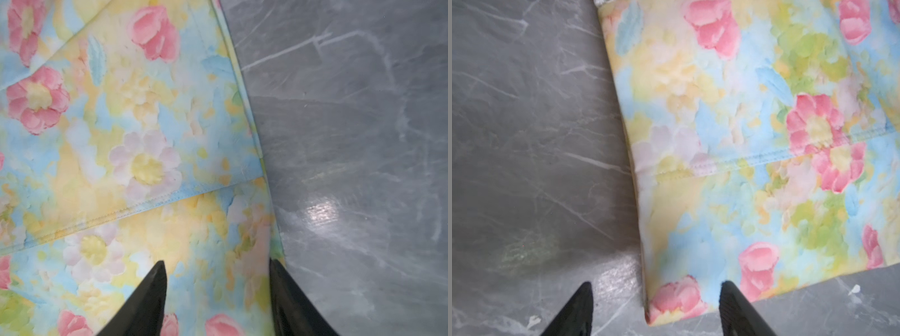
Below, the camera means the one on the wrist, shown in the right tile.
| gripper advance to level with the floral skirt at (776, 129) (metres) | 0.064 |
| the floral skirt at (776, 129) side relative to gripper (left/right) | right |
